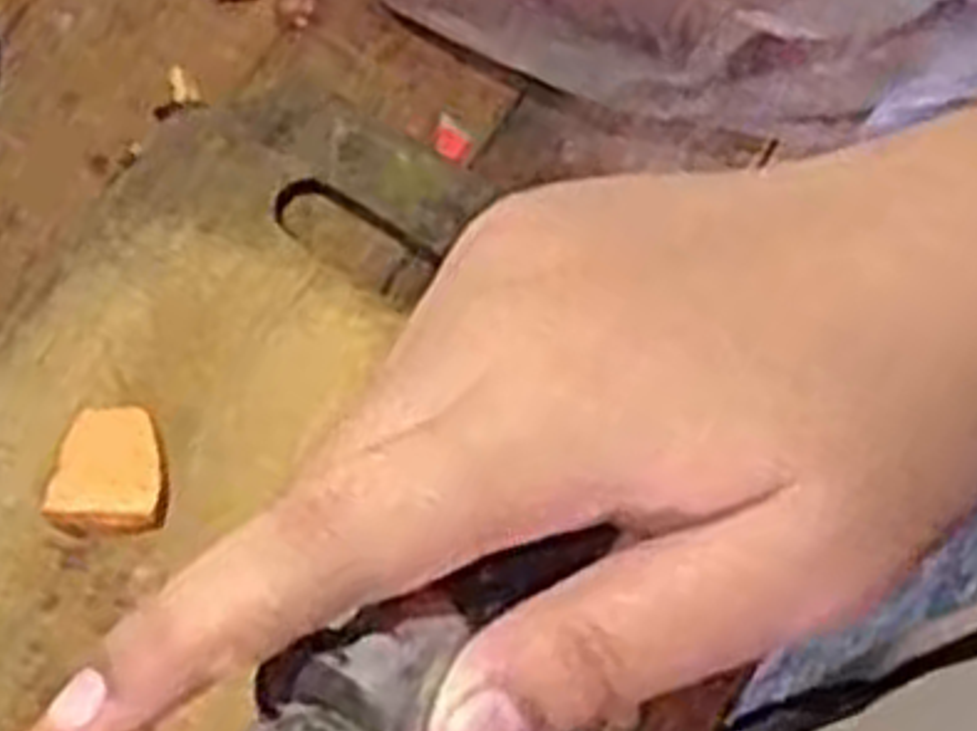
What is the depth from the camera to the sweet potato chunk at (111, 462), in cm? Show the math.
Edges: (105, 406), (105, 536)
Physical size parallel to the image plane ≈ 4.2 cm
Apparent size = 536 - 406 = 130 px
Focal length ≈ 1760 px
Distance = focal length · physical size / apparent size = 1760 · 4.2 / 130 = 56.9 cm
